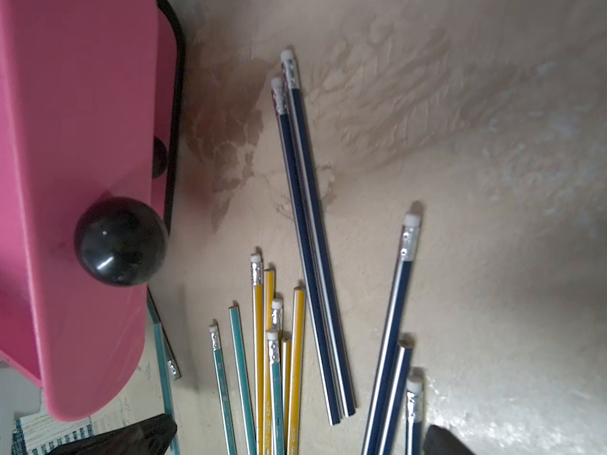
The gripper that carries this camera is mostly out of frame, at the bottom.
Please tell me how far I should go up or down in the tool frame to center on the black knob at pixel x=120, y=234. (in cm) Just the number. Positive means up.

4.8

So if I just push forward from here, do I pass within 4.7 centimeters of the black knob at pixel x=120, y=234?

nope

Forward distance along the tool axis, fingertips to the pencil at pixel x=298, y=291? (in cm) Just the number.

10.7

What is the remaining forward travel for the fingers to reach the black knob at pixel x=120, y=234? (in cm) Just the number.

4.0

